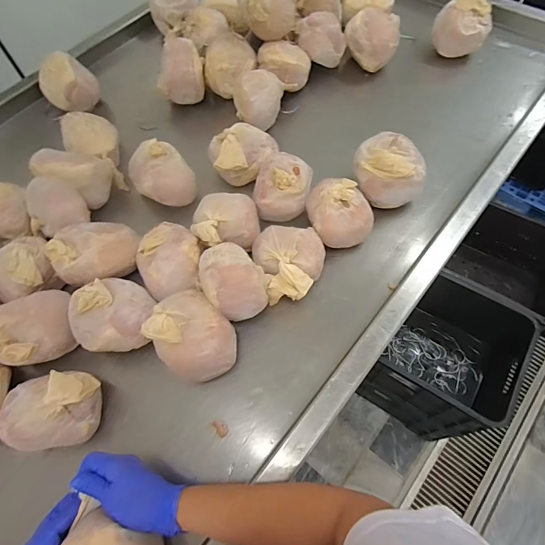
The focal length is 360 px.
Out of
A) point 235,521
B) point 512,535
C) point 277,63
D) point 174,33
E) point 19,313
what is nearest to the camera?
point 235,521

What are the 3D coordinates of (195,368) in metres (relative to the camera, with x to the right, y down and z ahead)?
(-0.113, 0.142, 0.531)

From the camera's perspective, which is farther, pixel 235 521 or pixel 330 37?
pixel 330 37

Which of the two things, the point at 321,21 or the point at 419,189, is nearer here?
the point at 419,189

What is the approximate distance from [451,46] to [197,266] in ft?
2.668

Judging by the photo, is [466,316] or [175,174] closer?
[175,174]

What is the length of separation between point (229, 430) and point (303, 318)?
20.7cm

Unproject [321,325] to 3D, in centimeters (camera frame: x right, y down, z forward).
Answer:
(8.0, 8.5, 58.5)

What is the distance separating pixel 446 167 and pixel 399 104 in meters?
0.241

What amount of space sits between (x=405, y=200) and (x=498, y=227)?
2.894 ft

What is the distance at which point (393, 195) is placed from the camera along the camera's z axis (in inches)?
25.94

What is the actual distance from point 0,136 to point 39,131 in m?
0.109

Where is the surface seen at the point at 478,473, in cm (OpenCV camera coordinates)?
(73.0, 71.0, 127.3)

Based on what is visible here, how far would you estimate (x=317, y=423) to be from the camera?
0.499 meters

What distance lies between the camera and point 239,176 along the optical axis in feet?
2.391

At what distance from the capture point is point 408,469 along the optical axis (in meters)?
1.296

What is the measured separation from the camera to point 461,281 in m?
1.094

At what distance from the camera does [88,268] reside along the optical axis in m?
0.610

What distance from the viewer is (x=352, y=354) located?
535 mm

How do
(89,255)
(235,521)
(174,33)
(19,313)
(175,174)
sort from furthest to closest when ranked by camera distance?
(174,33) > (175,174) > (89,255) > (19,313) > (235,521)

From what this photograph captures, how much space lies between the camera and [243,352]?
1.928 ft

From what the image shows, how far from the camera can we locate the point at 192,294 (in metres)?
0.562

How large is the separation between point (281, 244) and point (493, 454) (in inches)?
49.76
